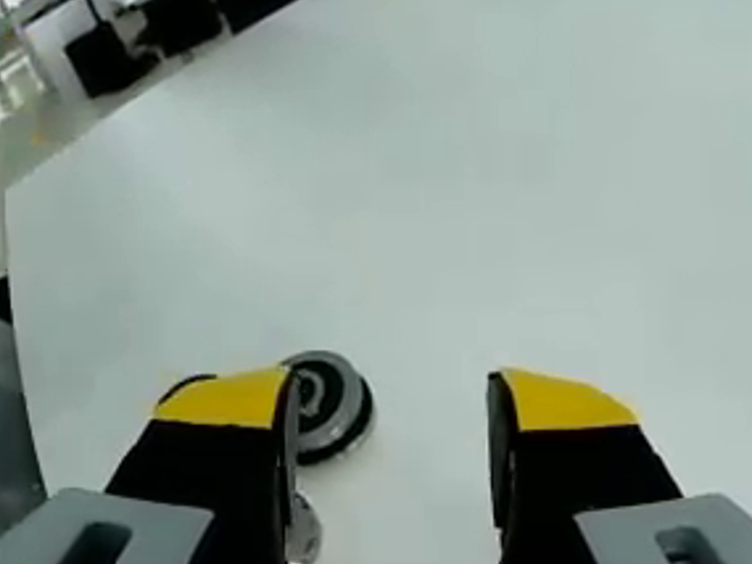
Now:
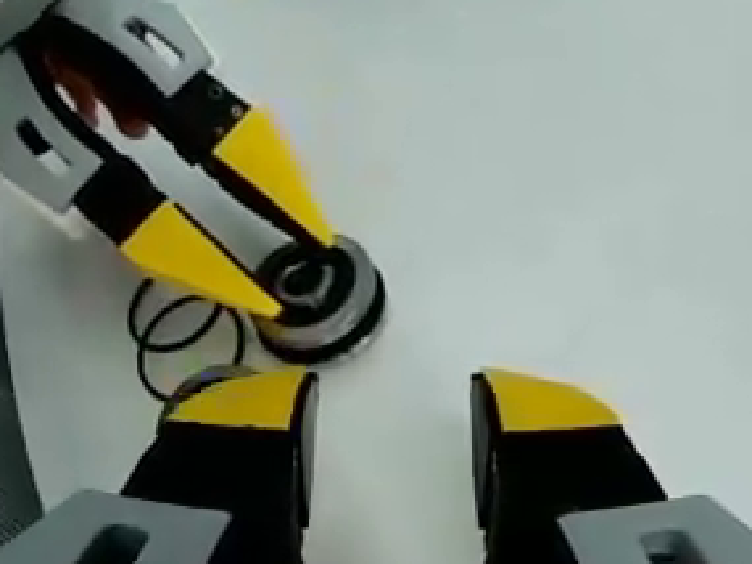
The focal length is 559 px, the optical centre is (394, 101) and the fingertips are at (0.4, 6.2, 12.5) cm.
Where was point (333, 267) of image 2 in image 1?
[323, 379]
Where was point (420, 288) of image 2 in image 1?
[409, 375]
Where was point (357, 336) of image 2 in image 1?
[349, 437]
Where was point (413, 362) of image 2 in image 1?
[402, 453]
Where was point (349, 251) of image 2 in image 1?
[336, 365]
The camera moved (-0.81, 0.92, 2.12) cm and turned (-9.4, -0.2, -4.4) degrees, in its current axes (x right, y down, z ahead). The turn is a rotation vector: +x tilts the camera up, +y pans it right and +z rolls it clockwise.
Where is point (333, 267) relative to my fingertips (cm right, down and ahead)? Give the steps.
In image 1: (323, 379)
Lens distortion: too large to triangulate
Estimated depth ≈ 16.4 cm
Right of the camera ≈ -1.9 cm
Down from the camera ≈ 5.0 cm
From the fingertips = (right, down, depth) - fingertips = (-1.9, 5.0, 16.4) - (0.4, 6.2, 12.5) = (-2.3, -1.2, 3.9) cm
Would the fingertips close on that exact spot? no
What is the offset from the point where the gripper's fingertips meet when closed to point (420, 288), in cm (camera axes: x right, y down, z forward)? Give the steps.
In image 1: (409, 375)
Lens distortion: too large to triangulate
Estimated depth ≈ 17.4 cm
Right of the camera ≈ 0.8 cm
Down from the camera ≈ 6.1 cm
From the fingertips = (right, down, depth) - fingertips = (0.8, 6.1, 17.4) - (0.4, 6.2, 12.5) = (0.4, -0.1, 4.9) cm
Would the fingertips close on that exact spot? no
